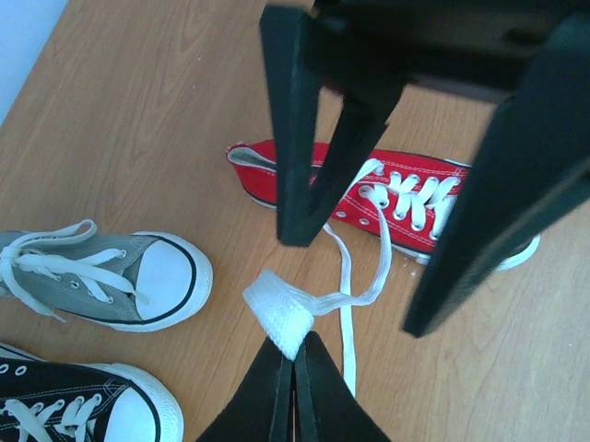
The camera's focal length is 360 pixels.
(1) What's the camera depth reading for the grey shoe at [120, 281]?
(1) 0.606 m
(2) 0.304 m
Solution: 2
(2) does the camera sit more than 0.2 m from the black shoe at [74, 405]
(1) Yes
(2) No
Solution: 1
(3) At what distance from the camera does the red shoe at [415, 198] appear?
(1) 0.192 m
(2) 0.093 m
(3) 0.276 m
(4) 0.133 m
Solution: 3
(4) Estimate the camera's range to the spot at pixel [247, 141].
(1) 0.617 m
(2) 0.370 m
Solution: 2
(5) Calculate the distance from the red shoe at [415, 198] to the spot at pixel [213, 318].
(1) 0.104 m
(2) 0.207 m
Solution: 2
